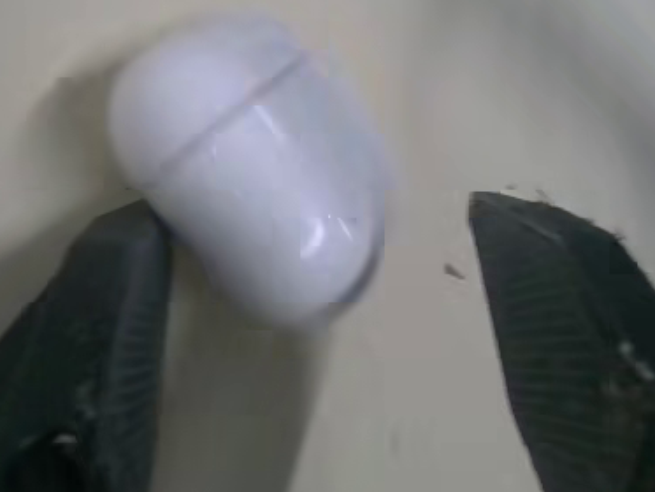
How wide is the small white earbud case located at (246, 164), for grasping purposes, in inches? around 1.7 inches
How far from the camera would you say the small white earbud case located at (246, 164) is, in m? around 0.087 meters
